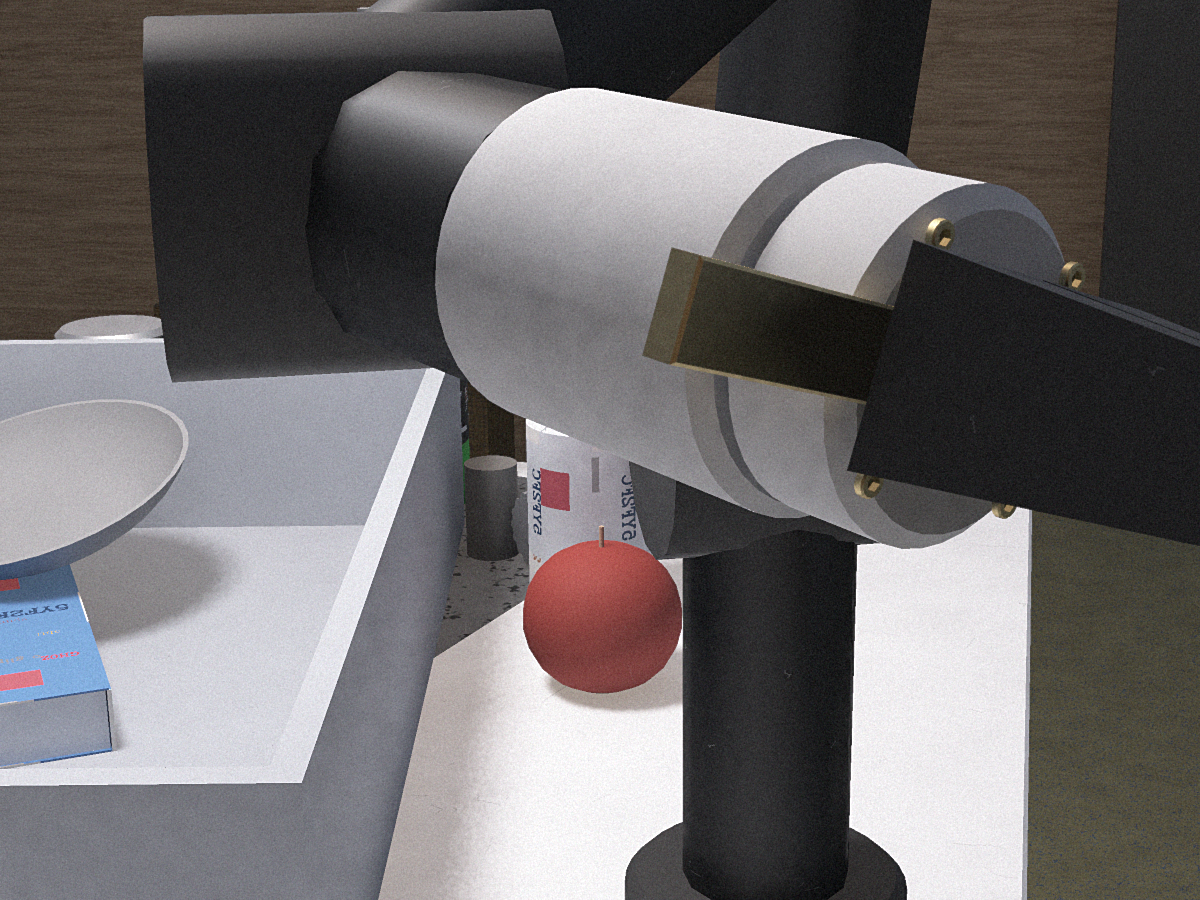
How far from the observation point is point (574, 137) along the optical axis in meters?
0.306

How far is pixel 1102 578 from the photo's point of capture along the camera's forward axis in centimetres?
318.9

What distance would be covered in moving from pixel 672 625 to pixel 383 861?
0.207 meters

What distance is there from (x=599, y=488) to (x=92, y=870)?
0.438m

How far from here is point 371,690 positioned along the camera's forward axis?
0.689 meters

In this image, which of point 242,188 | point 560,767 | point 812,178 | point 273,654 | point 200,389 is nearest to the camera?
point 812,178

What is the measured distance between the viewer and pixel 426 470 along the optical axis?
0.906 m

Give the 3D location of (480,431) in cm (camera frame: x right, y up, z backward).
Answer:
(-16.5, 2.6, -252.2)

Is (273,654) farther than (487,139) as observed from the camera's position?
Yes

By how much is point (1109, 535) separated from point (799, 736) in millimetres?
2940

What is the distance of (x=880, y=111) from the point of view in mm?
514

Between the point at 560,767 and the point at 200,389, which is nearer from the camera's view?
the point at 560,767

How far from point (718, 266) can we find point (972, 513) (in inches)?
3.11

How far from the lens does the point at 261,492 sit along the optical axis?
3.690 feet

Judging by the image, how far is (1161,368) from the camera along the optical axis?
0.737 feet

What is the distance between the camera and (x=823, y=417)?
257mm

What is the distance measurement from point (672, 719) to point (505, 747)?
82 mm

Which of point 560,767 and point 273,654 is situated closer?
point 560,767

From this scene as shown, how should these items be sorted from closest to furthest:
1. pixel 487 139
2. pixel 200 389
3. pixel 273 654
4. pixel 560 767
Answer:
pixel 487 139
pixel 560 767
pixel 273 654
pixel 200 389

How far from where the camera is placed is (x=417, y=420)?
36.18 inches

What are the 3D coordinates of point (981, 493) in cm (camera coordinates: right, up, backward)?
(5.0, -0.6, -23.8)

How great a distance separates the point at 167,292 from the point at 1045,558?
3076 millimetres

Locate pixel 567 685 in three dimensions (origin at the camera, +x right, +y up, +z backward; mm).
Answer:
(-16, -113, -877)
